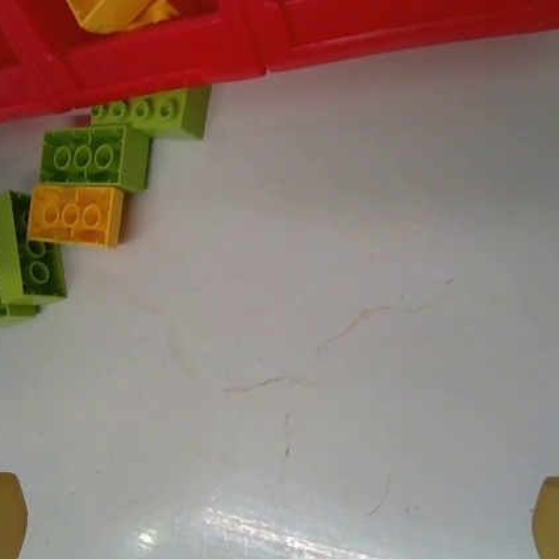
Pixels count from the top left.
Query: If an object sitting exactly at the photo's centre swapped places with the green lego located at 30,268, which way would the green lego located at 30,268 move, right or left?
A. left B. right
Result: B
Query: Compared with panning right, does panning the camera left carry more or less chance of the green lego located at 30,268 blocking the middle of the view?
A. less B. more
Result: B
